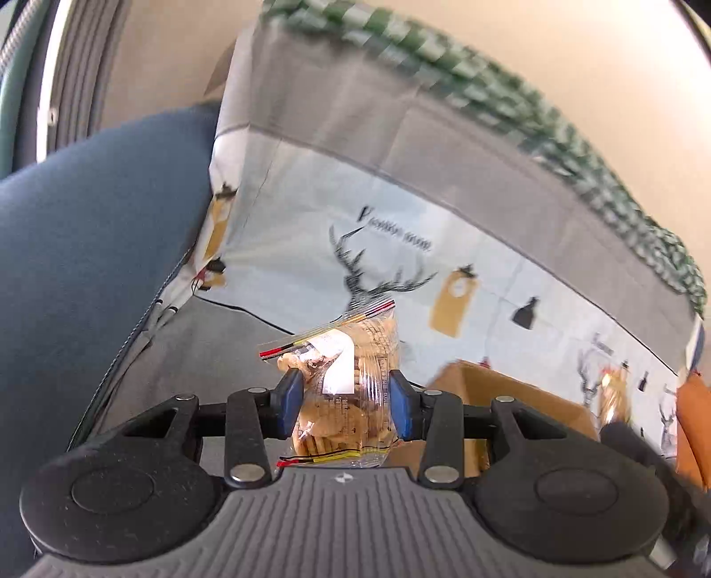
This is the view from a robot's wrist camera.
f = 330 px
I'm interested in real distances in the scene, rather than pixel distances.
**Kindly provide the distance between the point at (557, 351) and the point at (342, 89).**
65.6 cm

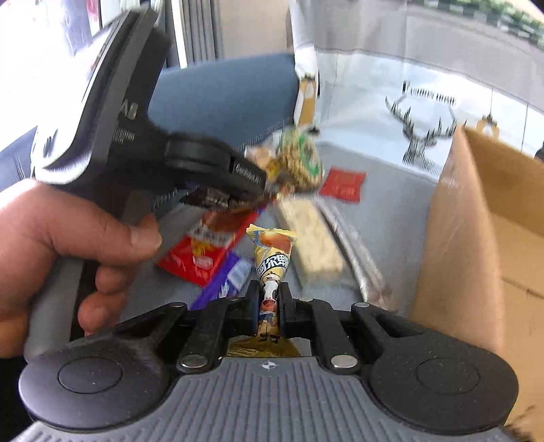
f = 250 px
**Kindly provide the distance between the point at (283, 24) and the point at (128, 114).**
86.5 cm

